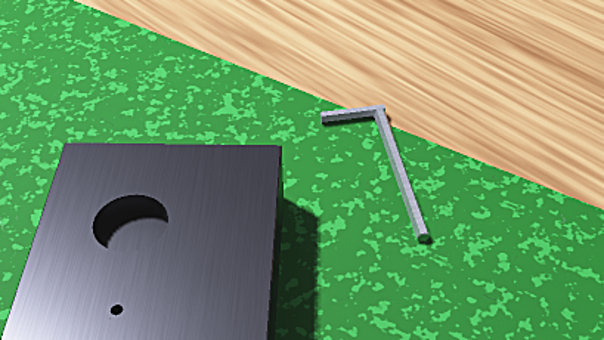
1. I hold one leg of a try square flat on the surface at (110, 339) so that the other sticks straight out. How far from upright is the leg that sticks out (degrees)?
0
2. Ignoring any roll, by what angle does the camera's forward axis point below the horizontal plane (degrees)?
46
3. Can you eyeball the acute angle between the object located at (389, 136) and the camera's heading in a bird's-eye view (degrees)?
9
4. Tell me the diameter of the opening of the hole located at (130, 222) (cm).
2.6
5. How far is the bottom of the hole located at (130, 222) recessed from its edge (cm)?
0.9
